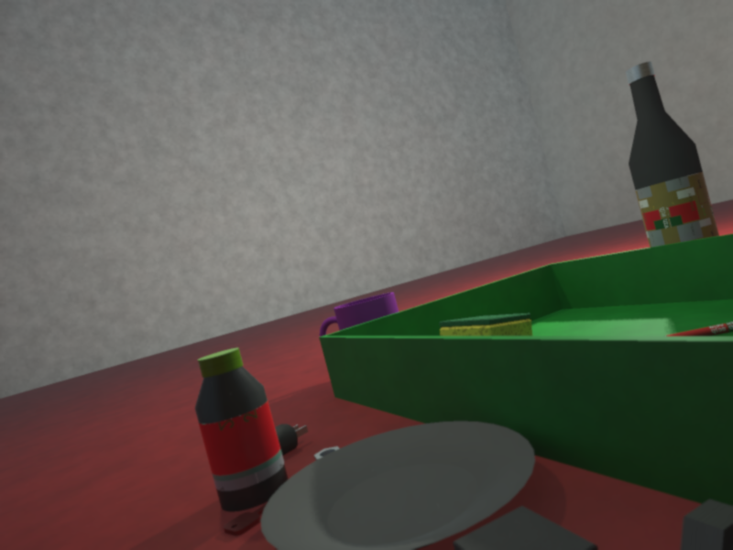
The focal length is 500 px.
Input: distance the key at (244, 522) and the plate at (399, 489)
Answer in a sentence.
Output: Going straight from the key at (244, 522) to the plate at (399, 489) covers 10.2 centimetres.
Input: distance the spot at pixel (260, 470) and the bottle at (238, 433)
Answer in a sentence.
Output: Going straight from the spot at pixel (260, 470) to the bottle at (238, 433) covers 3.1 centimetres.
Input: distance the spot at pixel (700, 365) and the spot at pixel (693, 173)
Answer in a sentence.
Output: Going straight from the spot at pixel (700, 365) to the spot at pixel (693, 173) covers 49.9 centimetres.
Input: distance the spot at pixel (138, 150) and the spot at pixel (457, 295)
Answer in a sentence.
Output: Going straight from the spot at pixel (138, 150) to the spot at pixel (457, 295) covers 246.9 centimetres.
